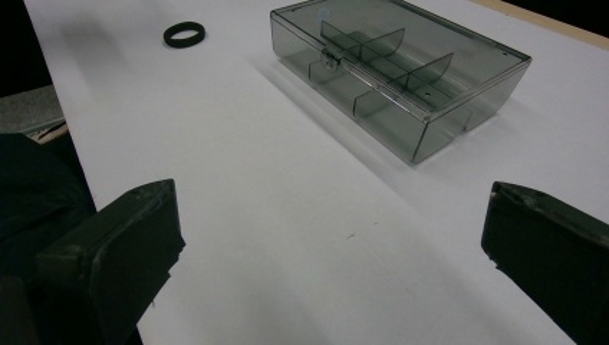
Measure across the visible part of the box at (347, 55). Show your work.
Real size ≈ 20.7 cm
Edge pixels: (270, 21), (487, 117)
Size in the image = √((487 - 270)² + (117 - 21)²) = 237 px
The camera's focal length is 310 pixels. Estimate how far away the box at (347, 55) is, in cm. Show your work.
Distance from the camera = focal length × real size / size in the image = 310 × 20.7 / 237 = 27.1 cm
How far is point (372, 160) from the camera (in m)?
0.230
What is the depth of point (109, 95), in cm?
27.8
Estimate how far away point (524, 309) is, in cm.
16.2
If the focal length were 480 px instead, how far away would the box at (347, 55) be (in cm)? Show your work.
Distance from the camera = focal length × real size / size in the image = 480 × 20.7 / 237 = 41.9 cm
